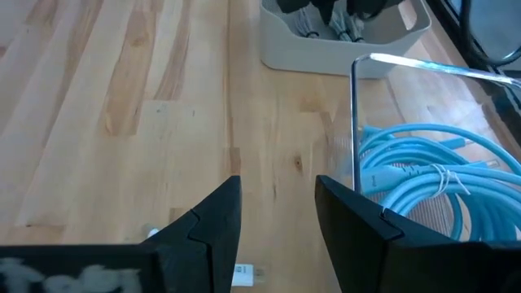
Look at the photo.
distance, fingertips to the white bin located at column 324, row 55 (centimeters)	26
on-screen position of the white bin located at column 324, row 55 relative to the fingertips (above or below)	above
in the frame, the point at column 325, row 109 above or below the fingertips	above
